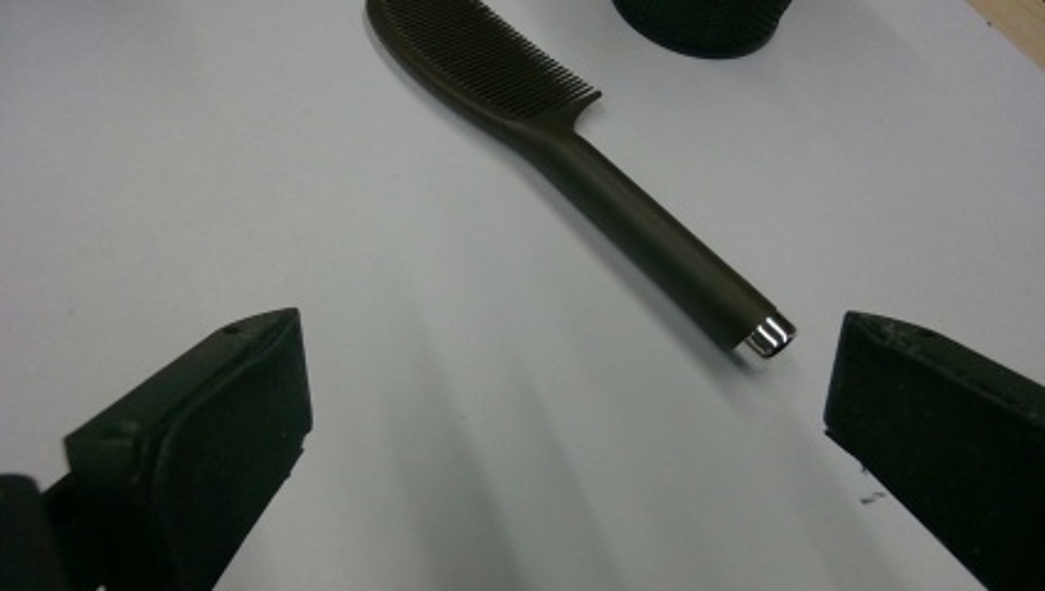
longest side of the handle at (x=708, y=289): 11.3 centimeters
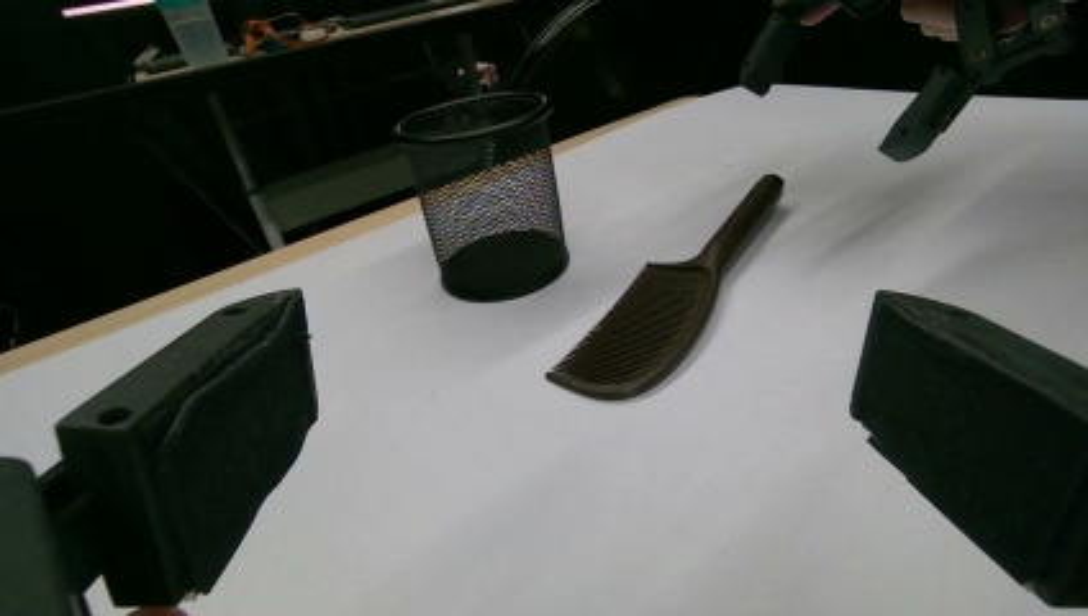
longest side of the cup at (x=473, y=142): 12.0 centimeters
